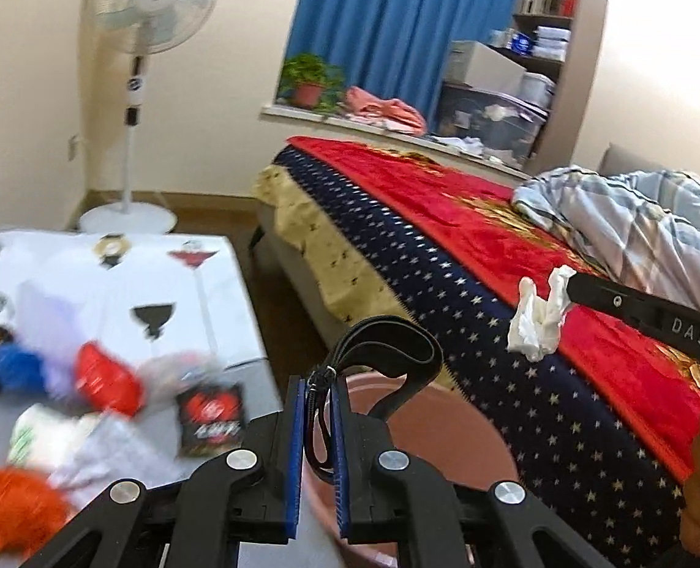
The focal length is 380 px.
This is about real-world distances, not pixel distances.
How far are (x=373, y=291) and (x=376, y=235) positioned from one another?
97 millimetres

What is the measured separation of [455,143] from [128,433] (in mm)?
2303

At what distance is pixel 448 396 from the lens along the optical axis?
17.72 inches

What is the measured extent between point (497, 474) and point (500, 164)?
2.19 meters

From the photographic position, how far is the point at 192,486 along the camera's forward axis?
65mm

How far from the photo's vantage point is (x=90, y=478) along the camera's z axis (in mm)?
189

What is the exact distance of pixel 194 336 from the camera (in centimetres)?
41.1

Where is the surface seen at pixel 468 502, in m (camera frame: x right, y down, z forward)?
(0.028, 0.049, 0.071)

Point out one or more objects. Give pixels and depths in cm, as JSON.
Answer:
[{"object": "red wrapper", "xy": [108, 377], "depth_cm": 28.0}, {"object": "black packet", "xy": [212, 417], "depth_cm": 31.8}, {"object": "blue curtain", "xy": [405, 4], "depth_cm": 198.1}, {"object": "pink bucket", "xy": [441, 426], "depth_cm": 45.3}, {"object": "tissue", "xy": [539, 316], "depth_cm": 20.6}, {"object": "black strap", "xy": [383, 353], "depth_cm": 13.6}]

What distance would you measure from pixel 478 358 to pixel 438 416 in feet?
0.30

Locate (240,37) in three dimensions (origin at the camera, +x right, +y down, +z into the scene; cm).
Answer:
(-42.6, -102.1, 126.1)

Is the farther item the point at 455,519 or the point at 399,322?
the point at 399,322

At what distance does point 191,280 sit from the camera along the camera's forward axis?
0.51 meters

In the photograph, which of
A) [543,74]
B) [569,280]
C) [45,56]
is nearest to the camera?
[569,280]

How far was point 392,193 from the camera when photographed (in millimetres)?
709

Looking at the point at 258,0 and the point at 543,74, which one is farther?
the point at 543,74

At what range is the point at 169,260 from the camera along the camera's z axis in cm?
53.2

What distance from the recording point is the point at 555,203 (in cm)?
95.8
